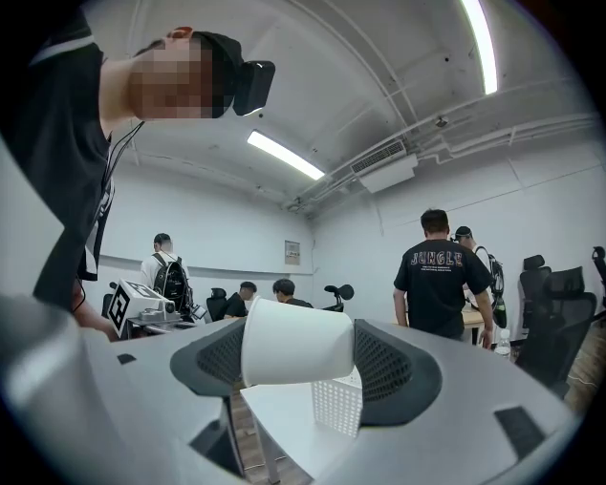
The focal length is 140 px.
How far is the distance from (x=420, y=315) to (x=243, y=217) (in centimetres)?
296.3

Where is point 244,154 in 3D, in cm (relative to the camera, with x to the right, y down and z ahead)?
(-98.9, -151.0, 216.8)

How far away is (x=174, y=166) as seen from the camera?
6.180ft

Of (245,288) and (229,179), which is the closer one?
(245,288)

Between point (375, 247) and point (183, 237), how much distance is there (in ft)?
11.136

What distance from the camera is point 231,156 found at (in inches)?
84.49

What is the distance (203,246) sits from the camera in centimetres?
213.7

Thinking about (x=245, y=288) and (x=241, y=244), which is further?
(x=241, y=244)

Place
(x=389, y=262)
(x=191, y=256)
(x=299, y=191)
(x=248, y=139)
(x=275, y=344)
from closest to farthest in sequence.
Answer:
(x=275, y=344), (x=248, y=139), (x=191, y=256), (x=389, y=262), (x=299, y=191)

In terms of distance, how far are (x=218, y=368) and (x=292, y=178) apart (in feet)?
10.275

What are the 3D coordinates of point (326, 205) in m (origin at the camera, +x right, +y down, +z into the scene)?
(0.594, -0.936, 3.620)

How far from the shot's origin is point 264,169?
2.554 m

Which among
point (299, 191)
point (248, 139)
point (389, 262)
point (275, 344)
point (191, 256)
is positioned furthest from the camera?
point (299, 191)

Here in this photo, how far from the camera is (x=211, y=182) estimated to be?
2.422m

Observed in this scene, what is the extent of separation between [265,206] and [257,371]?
3.309 meters

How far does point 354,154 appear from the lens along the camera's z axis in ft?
7.829

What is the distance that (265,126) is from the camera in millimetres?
1794

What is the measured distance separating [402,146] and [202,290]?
373.7cm

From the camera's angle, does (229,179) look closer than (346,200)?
Yes

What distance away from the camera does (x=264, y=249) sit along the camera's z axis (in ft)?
9.527

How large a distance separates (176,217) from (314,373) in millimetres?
2818

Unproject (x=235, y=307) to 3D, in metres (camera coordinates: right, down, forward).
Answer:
(-0.919, 0.889, 1.767)

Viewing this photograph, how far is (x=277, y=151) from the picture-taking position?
170.3 cm
